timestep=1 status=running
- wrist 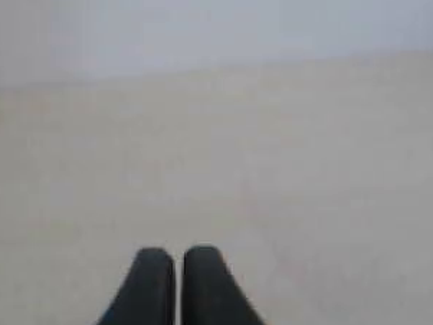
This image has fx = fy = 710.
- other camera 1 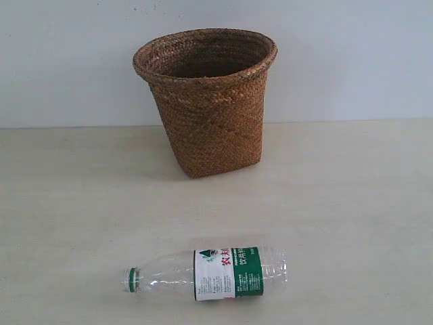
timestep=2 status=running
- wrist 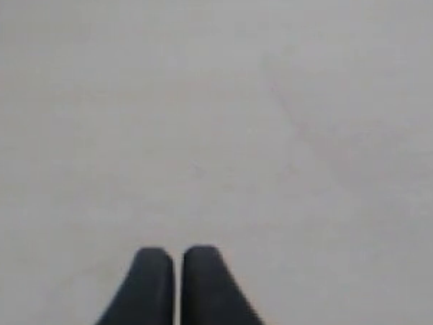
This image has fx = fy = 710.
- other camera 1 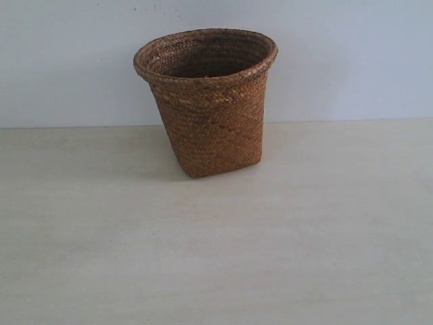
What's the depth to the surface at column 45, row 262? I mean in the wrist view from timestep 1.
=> approximately 45.3 cm
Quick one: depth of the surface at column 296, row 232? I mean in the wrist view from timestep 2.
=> approximately 37.6 cm
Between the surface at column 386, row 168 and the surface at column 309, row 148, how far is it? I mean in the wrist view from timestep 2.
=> approximately 4.5 cm
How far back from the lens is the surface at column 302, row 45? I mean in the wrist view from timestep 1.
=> approximately 69.8 cm
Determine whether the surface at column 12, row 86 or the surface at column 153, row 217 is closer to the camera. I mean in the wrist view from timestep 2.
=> the surface at column 153, row 217
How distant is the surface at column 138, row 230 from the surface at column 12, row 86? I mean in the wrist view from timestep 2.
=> approximately 16.1 cm
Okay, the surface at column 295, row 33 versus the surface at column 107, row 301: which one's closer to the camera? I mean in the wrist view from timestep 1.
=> the surface at column 107, row 301
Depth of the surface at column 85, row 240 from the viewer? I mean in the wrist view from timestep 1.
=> approximately 47.1 cm
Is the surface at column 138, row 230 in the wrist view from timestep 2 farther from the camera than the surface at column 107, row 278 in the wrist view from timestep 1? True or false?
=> false
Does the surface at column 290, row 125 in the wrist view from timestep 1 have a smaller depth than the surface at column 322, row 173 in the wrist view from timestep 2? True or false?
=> false
